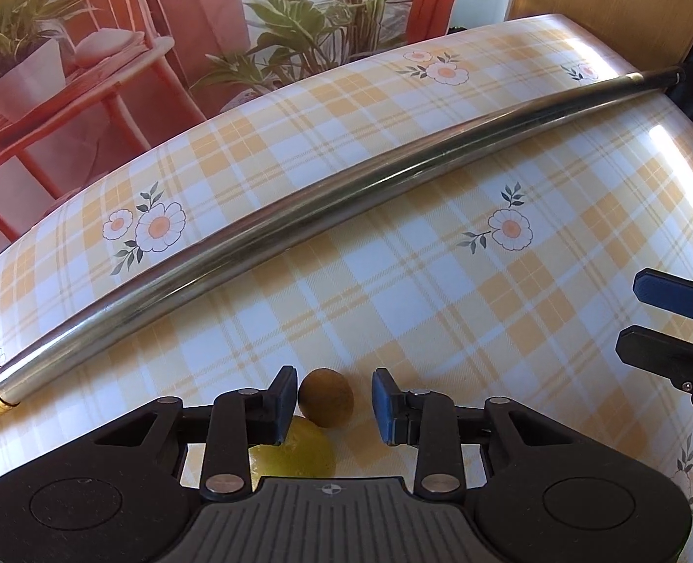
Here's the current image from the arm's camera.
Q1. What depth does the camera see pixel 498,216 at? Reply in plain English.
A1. The camera is 21.5 cm from pixel 498,216.

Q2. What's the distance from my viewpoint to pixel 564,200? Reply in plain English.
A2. Roughly 22.0 cm from the viewpoint.

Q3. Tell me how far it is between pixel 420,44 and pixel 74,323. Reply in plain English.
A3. Close to 37.9 cm.

